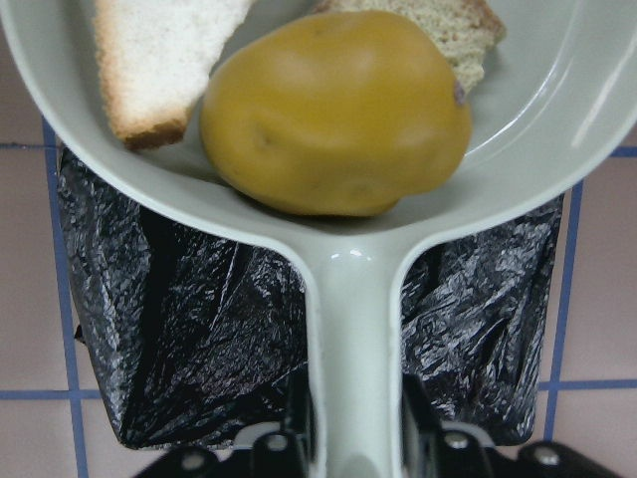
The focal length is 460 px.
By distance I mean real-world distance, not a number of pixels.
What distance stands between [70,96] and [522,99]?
0.573ft

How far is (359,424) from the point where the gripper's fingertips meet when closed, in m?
0.020

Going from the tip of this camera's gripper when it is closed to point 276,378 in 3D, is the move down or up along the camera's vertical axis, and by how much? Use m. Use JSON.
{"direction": "down", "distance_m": 0.049}

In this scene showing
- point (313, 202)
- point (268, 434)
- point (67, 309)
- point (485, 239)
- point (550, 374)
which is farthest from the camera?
point (550, 374)

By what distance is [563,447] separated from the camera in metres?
0.106

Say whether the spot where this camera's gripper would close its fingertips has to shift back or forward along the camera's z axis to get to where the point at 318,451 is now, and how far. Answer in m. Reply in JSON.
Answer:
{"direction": "back", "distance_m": 0.019}

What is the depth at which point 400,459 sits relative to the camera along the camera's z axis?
140mm

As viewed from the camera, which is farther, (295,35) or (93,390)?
(93,390)

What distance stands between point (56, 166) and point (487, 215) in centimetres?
38.7

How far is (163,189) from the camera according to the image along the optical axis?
15.1 cm

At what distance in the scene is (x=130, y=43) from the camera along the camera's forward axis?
0.173m

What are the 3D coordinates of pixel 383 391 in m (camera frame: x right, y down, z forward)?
(0.019, 0.047, 0.142)

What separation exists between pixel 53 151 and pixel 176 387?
0.760ft

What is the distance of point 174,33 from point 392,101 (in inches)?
3.54

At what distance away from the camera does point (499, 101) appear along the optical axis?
0.197 metres

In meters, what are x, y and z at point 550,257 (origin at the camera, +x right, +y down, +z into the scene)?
(0.173, 0.014, 0.347)

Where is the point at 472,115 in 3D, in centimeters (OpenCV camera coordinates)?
(6.4, -5.2, 19.6)

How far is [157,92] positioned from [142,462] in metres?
0.414

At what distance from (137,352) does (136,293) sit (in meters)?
0.045

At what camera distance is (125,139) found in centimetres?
16.2

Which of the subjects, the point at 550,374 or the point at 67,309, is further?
the point at 550,374

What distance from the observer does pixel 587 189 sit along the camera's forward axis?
0.430m

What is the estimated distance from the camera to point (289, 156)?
149mm

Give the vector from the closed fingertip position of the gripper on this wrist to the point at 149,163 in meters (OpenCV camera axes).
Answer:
(-0.072, -0.084, 0.003)

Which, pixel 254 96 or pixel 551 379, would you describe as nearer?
pixel 254 96

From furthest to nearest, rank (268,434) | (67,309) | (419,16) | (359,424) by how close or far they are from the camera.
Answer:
(67,309) → (419,16) → (359,424) → (268,434)

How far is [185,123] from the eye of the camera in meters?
0.172
